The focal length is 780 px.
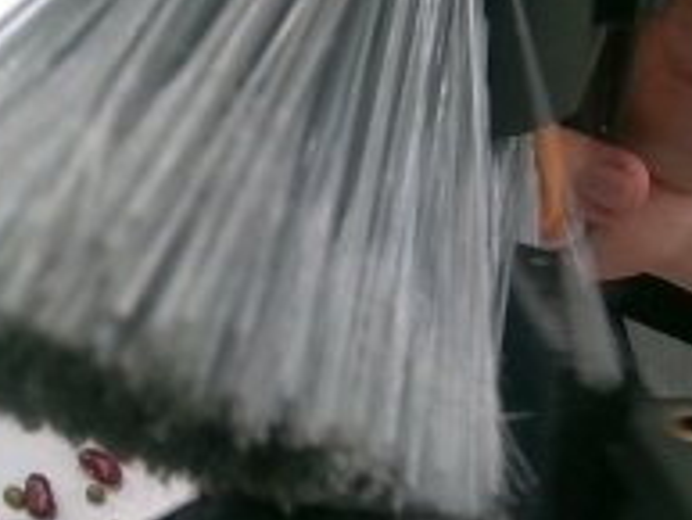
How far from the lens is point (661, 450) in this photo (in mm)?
70

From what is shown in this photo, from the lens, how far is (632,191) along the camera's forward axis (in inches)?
6.78

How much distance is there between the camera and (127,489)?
0.238m

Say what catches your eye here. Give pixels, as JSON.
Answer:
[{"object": "bristles", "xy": [55, 281]}]

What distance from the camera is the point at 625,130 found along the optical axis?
194mm

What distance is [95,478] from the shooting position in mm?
238

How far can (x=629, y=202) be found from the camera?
17.4cm

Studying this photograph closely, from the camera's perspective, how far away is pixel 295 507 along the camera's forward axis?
6.6 cm
